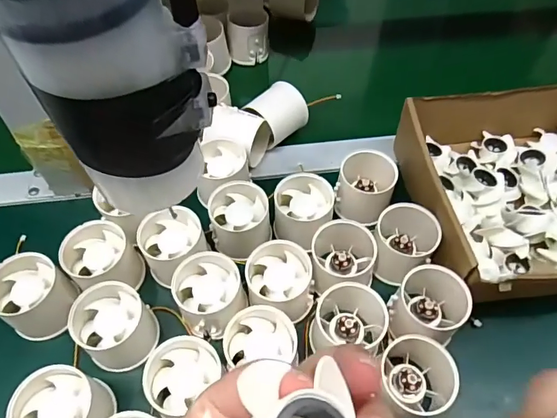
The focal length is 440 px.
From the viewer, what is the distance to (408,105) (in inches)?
16.11

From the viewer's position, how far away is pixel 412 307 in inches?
13.60

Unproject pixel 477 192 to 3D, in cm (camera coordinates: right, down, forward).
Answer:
(18.3, -1.5, 40.1)

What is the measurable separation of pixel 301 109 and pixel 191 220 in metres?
0.171

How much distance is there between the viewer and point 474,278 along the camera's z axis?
1.061 feet

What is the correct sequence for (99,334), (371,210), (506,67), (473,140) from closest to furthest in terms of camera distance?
(99,334)
(371,210)
(473,140)
(506,67)

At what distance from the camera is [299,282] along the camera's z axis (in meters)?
0.343

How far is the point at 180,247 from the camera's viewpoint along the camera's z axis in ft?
1.174

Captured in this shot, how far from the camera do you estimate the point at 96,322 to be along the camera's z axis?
0.324 metres

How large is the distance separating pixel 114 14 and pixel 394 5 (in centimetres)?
177.8

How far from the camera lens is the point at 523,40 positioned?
4.701 ft

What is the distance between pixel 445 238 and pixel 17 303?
33.5cm

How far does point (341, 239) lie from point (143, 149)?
23.9 cm

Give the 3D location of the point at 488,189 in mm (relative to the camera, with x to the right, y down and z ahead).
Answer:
(192, -18, 399)

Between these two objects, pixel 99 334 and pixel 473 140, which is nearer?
pixel 99 334

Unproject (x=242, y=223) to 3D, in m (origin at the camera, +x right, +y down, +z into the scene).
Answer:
(-0.031, 0.012, 0.374)

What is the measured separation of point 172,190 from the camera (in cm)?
20.6

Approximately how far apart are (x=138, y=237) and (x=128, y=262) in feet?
0.070

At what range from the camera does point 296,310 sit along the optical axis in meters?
0.350

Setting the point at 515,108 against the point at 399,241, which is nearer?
the point at 399,241

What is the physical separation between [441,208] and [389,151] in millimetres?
131

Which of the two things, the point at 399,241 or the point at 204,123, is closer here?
the point at 204,123

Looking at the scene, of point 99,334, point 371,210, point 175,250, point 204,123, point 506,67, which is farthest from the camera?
point 506,67
